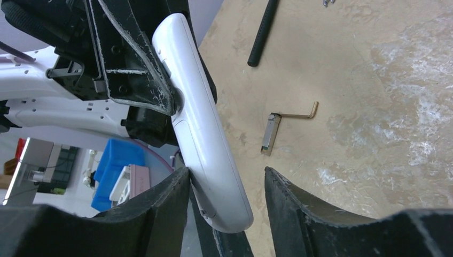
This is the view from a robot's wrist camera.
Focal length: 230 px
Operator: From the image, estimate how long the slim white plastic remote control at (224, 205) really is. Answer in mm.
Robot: Approximately 134 mm.
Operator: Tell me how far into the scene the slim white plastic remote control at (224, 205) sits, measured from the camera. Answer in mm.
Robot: The slim white plastic remote control at (224, 205) sits about 131 mm away.
